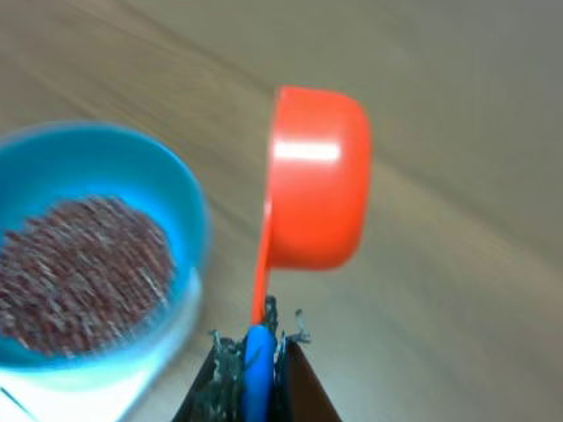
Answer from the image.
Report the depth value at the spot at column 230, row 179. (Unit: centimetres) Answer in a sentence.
From where the picture was taken, the spot at column 230, row 179 is about 41.7 centimetres away.
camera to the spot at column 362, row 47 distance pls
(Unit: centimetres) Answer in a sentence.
The spot at column 362, row 47 lies at roughly 39.5 centimetres from the camera.
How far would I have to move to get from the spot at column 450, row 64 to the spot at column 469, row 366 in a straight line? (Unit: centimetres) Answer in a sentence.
Between the spot at column 450, row 64 and the spot at column 469, row 366, the distance is 25.1 centimetres.
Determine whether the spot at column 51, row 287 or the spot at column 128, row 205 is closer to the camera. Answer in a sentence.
Looking at the spot at column 51, row 287 and the spot at column 128, row 205, what sits nearer the lens is the spot at column 51, row 287.
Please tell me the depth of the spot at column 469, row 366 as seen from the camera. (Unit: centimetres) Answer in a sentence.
The z-distance from the camera to the spot at column 469, row 366 is 34.8 centimetres.
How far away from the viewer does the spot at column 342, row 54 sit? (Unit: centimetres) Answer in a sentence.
Seen from the camera, the spot at column 342, row 54 lies at a depth of 41.3 centimetres.
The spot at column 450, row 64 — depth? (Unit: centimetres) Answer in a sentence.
The range from the camera to the spot at column 450, row 64 is 35.9 centimetres.
